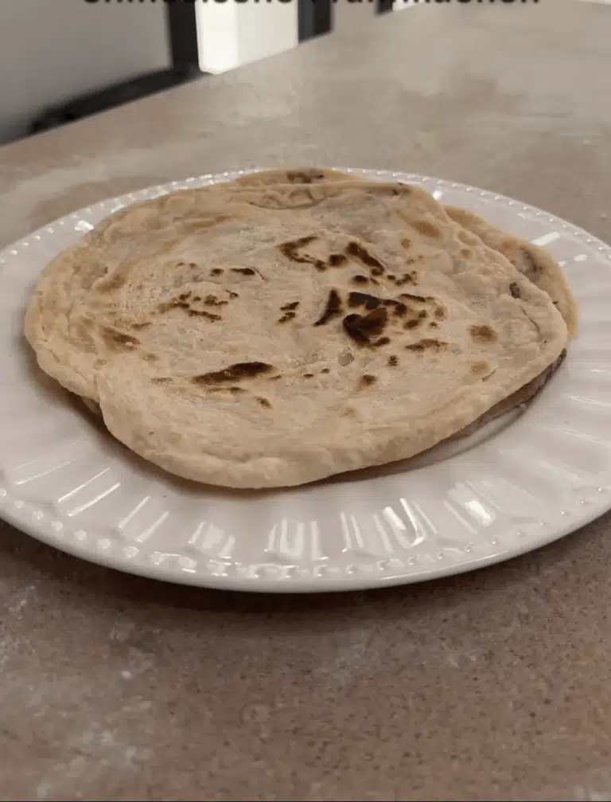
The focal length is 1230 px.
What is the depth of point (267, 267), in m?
0.48
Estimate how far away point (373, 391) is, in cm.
41.2
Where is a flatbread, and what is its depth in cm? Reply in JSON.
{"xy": [289, 329], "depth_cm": 44.9}
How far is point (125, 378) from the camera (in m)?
0.41
